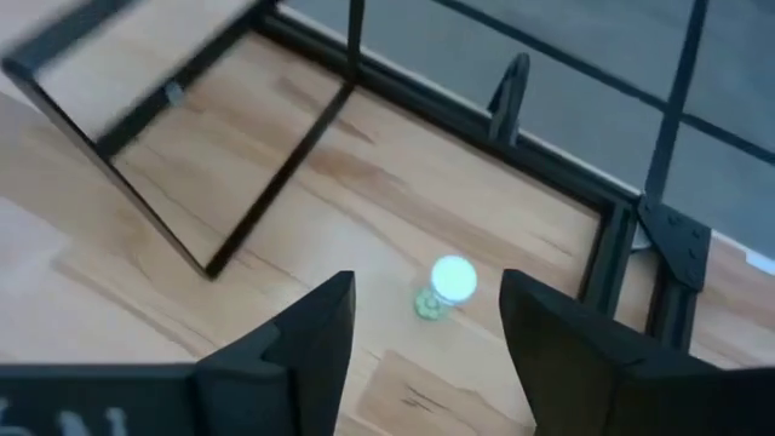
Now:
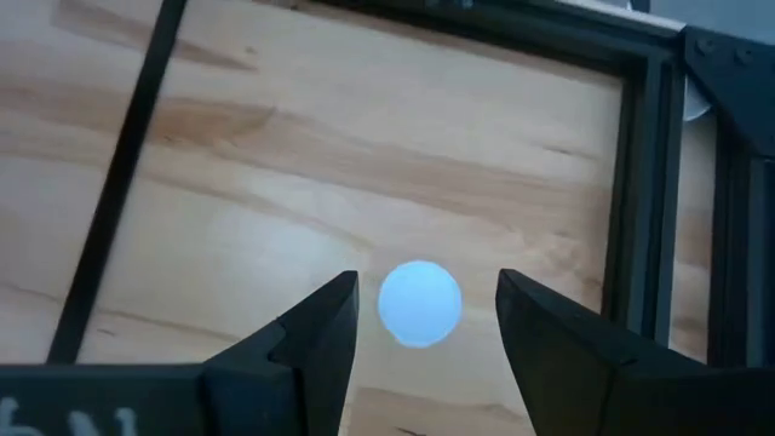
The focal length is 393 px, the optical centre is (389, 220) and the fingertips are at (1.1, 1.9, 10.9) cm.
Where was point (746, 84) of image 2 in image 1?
[674, 236]
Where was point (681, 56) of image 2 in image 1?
[636, 209]
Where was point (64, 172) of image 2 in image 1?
[249, 165]
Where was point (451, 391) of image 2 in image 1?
[447, 372]
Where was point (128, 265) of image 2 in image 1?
[269, 229]
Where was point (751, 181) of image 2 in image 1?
[671, 296]
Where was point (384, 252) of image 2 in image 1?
[427, 270]
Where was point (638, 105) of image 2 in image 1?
[605, 231]
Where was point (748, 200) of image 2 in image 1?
[668, 308]
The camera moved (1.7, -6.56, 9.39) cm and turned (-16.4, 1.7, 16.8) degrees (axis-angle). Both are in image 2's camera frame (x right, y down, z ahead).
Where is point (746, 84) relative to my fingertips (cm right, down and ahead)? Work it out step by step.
In image 1: (674, 236)
Lens distortion: small
With the camera's turn undone = (674, 236) rotated by (16.4, -1.7, -16.8) degrees = (649, 38)
Shift in x = 649 - 746 = -97 px
Pixels from centre = 649 - 389 = 260 px
Depth = (focal length × move right - pixels from centre × move ahead) / shift = (393 × 1.7 - 260 × 9.39) / (-97) = (668.1 - 2441.4) / (-97) = -1773.3 / (-97) = 18.3 cm
Right of the camera ≈ 16.8 cm
Down from the camera ≈ -6.4 cm
Offset = (right, down, depth) - fingertips = (16.8, -6.4, 18.3) - (1.1, 1.9, 10.9) = (15.7, -8.3, 7.4) cm
Between the fingers? no
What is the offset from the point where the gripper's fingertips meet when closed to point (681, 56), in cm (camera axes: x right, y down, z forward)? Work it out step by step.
In image 1: (636, 209)
Lens distortion: small
With the camera's turn undone = (636, 209) rotated by (16.4, -1.7, -16.8) degrees = (607, 19)
Shift in x = 607 - 681 = -74 px
Pixels from centre = 607 - 389 = 218 px
Depth = (focal length × move right - pixels from centre × move ahead) / shift = (393 × 1.7 - 218 × 9.39) / (-74) = (668.1 - 2047.02) / (-74) = -1378.92 / (-74) = 18.6 cm
Right of the camera ≈ 14.0 cm
Down from the camera ≈ -7.9 cm
Offset = (right, down, depth) - fingertips = (14.0, -7.9, 18.6) - (1.1, 1.9, 10.9) = (12.9, -9.8, 7.7) cm
Between the fingers? no
